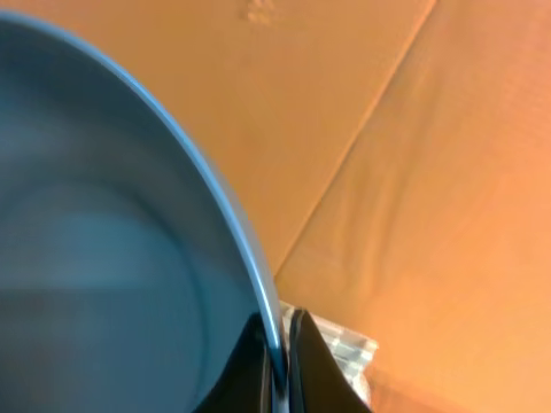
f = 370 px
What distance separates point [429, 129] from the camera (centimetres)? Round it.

29 centimetres.

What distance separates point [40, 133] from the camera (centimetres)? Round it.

14 centimetres.

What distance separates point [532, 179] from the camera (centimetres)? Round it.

29 centimetres.

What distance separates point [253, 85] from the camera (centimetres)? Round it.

30 centimetres.

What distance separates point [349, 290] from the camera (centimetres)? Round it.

42 centimetres.

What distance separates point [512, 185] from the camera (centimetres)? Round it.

30 centimetres.

